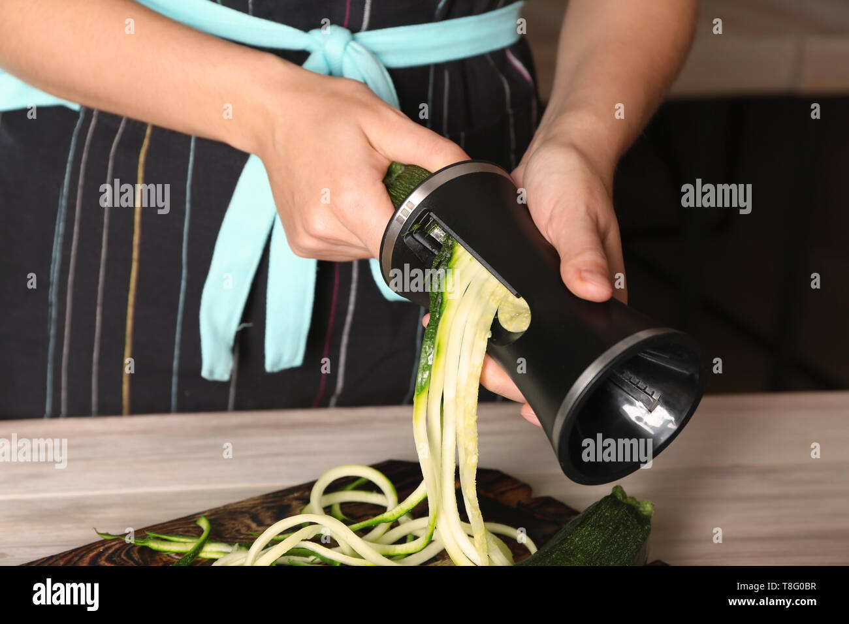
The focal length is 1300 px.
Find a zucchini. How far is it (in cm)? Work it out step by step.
Position in the image: (601, 535)
Endpoints: (516, 564), (650, 516)
Apparent span = √((650 - 516)² + (564 - 516)²) = 142 px
Real span ≈ 6.2 cm
Depth = focal length · real span / apparent span = 1300 · 6.2 / 142 = 56.8 cm
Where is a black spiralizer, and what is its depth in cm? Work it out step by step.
Position in the image: (563, 329)
Endpoints: (420, 183), (665, 446)
Apparent span = √((665 - 420)² + (446 - 183)²) = 359 px
Real span ≈ 14.0 cm
Depth = focal length · real span / apparent span = 1300 · 14.0 / 359 = 50.7 cm
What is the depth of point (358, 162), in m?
0.570
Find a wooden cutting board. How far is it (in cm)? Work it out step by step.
Position in the image: (288, 500)
Endpoints: (34, 561), (661, 561)
Apparent span = 661 - 34 = 627 px
Real span ≈ 29.6 cm
Depth = focal length · real span / apparent span = 1300 · 29.6 / 627 = 61.4 cm
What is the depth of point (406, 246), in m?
0.534
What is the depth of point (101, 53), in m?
0.634
